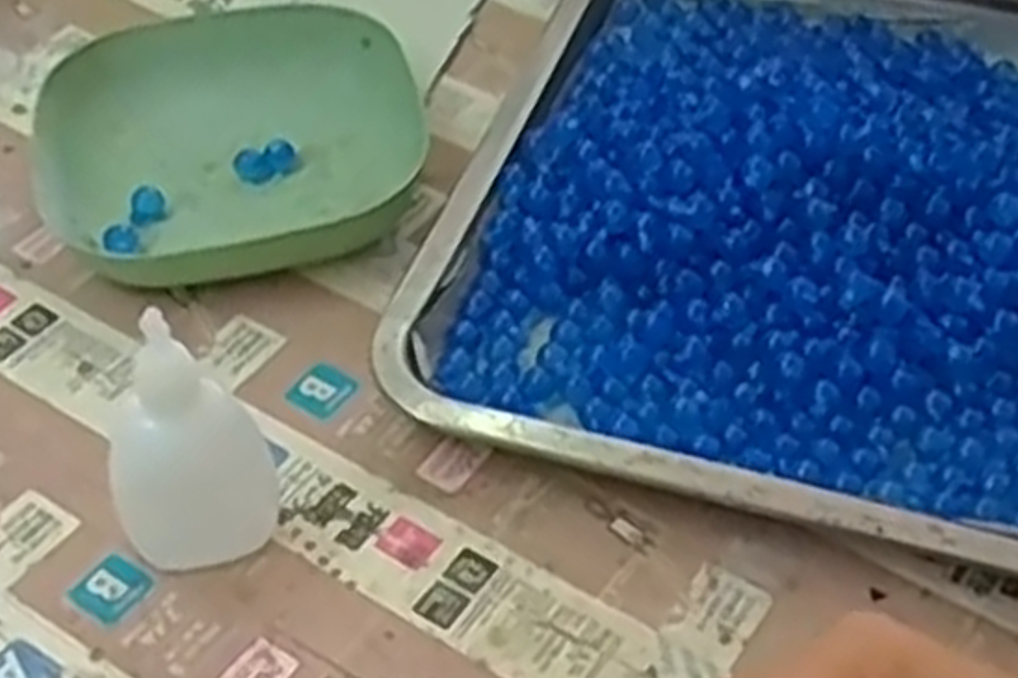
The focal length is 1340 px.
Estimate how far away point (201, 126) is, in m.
0.517
